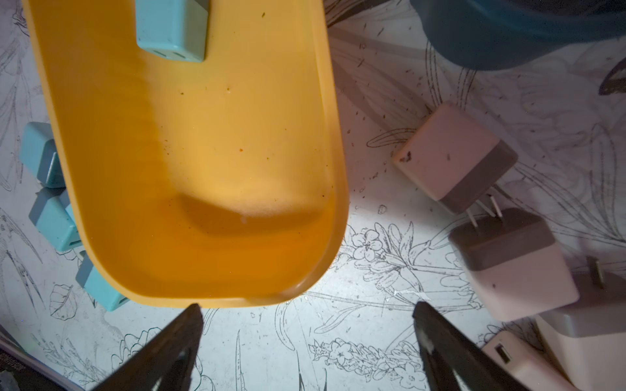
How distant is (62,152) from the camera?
0.422 feet

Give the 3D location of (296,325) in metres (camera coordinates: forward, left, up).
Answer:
(0.180, 0.010, -0.102)

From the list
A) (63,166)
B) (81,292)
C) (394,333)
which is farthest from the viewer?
(81,292)

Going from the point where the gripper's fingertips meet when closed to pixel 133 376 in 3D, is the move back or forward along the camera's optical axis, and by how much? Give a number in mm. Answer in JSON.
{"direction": "back", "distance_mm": 34}

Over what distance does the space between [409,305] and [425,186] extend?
0.086m

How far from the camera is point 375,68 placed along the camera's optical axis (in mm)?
143

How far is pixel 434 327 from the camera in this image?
0.265 feet

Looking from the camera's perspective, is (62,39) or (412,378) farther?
(412,378)

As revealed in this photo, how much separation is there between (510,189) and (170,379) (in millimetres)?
192

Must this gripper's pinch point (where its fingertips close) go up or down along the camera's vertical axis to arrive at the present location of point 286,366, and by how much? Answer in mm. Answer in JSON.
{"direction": "down", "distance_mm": 87}

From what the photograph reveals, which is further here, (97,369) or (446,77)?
(97,369)

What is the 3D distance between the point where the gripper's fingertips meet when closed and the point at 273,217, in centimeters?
8.8

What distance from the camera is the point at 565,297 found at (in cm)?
11.1

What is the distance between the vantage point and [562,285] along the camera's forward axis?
0.110 m

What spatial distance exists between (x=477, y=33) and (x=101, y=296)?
309mm

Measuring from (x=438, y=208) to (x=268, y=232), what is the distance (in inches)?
4.79

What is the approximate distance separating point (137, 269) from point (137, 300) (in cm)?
2.2

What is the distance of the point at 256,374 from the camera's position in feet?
0.644

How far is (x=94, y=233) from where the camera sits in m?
0.135

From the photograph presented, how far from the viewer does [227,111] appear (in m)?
0.171

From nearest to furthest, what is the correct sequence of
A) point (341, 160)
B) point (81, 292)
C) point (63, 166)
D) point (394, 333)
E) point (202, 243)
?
1. point (341, 160)
2. point (63, 166)
3. point (394, 333)
4. point (202, 243)
5. point (81, 292)

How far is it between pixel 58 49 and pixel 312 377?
273mm

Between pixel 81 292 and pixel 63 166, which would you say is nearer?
pixel 63 166

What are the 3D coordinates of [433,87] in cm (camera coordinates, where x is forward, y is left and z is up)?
(13.6, -7.8, 6.1)

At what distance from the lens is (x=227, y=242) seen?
0.180m

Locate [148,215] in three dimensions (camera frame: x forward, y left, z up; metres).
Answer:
(0.169, 0.123, -0.016)

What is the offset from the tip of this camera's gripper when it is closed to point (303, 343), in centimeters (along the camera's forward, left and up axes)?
(8.5, 0.4, -6.5)
